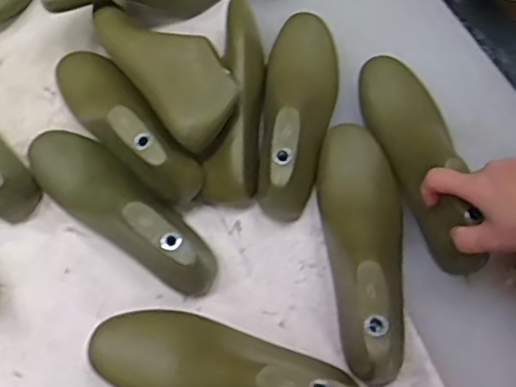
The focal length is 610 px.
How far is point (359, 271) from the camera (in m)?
0.51
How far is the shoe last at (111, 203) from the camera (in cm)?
57.7
